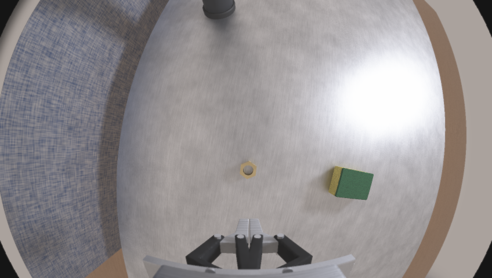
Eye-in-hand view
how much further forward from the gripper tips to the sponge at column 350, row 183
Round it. 0.18 metres
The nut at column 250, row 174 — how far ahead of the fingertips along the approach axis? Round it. 0.20 metres
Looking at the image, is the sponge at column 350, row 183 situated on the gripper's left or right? right
